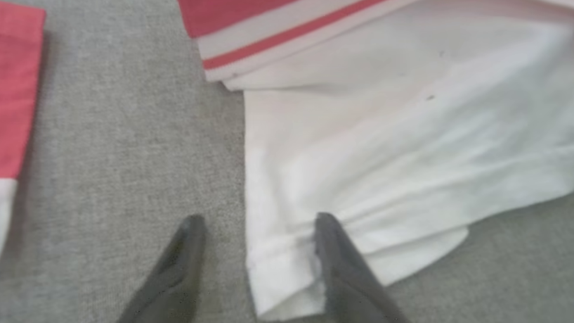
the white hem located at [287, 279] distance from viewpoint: 3.5 inches.
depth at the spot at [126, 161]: 4.1 inches.
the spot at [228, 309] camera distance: 3.5 inches.
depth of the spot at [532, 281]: 4.4 inches.
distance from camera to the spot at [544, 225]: 4.9 inches.
